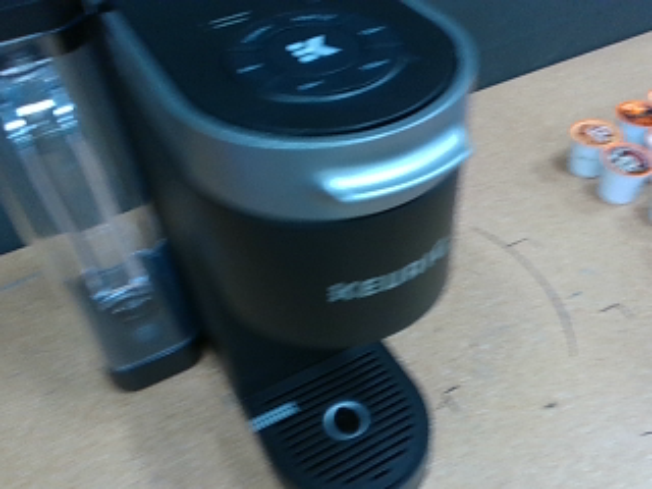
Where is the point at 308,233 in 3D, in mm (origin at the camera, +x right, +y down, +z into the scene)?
(-10, -4, 226)

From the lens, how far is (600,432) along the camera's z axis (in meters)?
0.452

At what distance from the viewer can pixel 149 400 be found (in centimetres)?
48.6

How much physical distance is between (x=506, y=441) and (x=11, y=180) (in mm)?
362

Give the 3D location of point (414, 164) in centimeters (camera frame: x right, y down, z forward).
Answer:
(2.6, -2.7, 20.7)

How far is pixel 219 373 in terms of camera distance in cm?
50.0

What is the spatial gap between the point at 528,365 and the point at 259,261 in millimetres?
320

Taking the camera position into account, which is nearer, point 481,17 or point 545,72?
point 481,17

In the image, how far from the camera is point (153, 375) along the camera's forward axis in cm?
48.8

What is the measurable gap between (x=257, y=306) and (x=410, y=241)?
74mm

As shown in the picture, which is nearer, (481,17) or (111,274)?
(111,274)

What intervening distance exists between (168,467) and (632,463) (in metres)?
0.325

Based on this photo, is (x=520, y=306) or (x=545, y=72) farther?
(x=545, y=72)

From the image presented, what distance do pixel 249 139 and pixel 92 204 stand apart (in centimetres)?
15.0

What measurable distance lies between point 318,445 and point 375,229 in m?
0.242

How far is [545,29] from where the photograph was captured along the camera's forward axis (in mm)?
758

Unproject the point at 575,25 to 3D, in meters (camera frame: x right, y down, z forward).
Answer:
(0.297, -0.271, 0.780)

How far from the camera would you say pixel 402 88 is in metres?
0.217

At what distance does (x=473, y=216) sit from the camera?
61.7 centimetres

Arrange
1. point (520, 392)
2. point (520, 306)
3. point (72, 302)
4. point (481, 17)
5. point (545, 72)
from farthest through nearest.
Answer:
1. point (545, 72)
2. point (481, 17)
3. point (520, 306)
4. point (520, 392)
5. point (72, 302)

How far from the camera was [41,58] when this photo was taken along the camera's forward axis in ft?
0.983

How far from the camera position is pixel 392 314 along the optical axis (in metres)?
0.267

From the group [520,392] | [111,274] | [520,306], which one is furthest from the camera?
[520,306]
